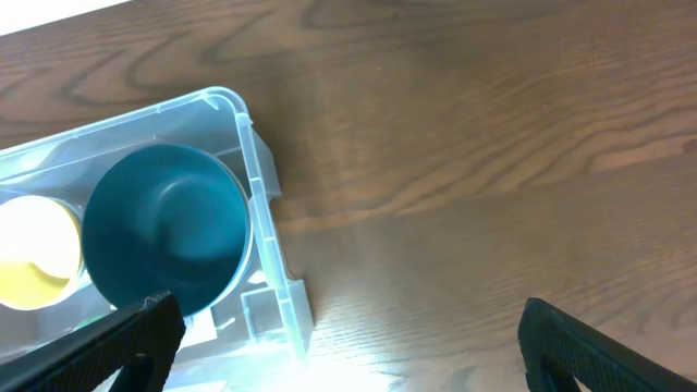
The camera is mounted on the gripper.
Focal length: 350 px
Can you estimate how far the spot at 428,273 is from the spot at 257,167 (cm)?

22.8 cm

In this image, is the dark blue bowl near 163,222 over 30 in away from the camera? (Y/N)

N

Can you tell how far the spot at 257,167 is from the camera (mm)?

296 mm

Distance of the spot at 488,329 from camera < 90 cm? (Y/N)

Y

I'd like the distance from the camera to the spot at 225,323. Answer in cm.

41.5 cm

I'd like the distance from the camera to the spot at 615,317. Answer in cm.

37.8 cm

